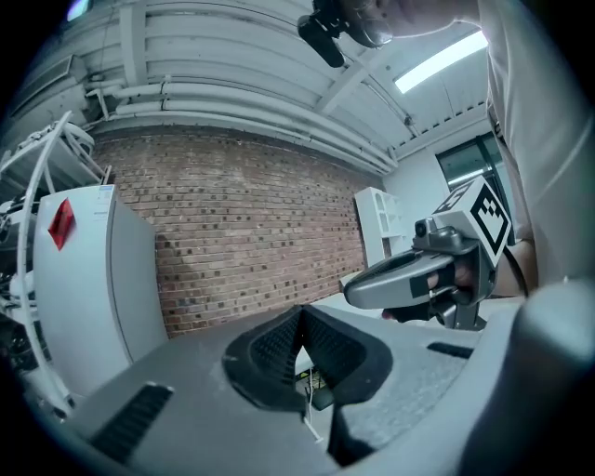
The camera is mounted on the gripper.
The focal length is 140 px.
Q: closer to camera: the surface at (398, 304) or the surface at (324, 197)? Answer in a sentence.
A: Comparing how far the surface at (398, 304) and the surface at (324, 197) are from the camera, the nearer is the surface at (398, 304).
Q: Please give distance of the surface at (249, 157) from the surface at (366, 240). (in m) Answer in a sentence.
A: The vector from the surface at (249, 157) to the surface at (366, 240) has a length of 1.68 metres.
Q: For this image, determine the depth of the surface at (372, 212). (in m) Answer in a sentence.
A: The photo places the surface at (372, 212) at a depth of 1.65 metres.
